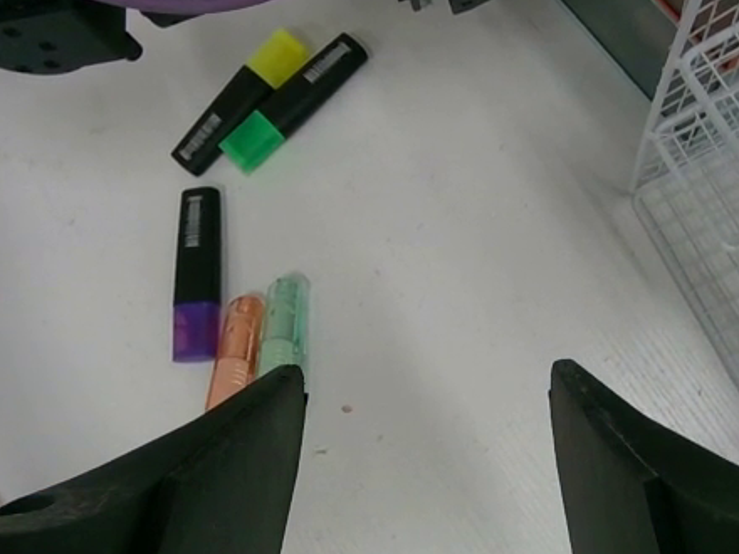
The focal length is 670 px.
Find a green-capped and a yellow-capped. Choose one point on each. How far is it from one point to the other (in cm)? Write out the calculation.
Green-capped: pixel (293, 99), depth ≈ 39.9 cm
Yellow-capped: pixel (229, 103), depth ≈ 40.4 cm
Difference across the image ≈ 4.1 cm
Depth difference = 40.4 - 39.9 = 0.5 cm
Distance = sqrt(difference across the image^2 + depth difference^2) = sqrt(4.1^2 + 0.5^2) = 4.1 cm
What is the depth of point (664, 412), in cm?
34.2
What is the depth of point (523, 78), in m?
0.393
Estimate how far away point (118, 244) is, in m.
0.409
